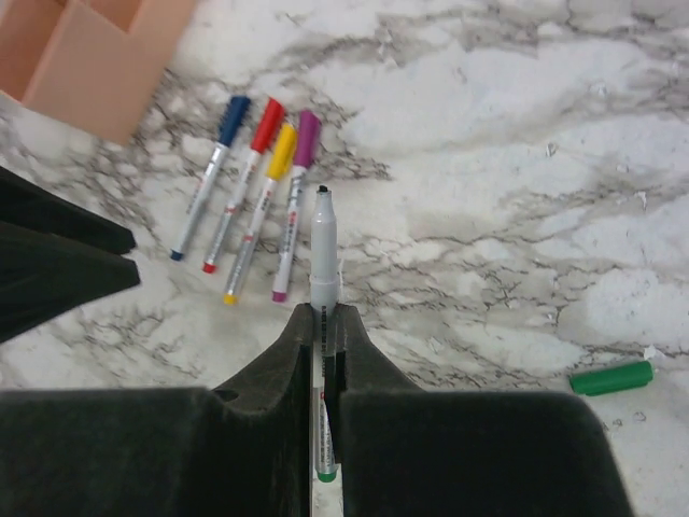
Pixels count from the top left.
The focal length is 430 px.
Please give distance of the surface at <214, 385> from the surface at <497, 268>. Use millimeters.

226

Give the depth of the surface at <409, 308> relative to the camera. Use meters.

0.285

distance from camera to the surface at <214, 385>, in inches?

12.9

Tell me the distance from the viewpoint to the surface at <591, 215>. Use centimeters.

25.4

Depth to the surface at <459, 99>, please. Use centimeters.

28.5

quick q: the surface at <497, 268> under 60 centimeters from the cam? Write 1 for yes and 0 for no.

1

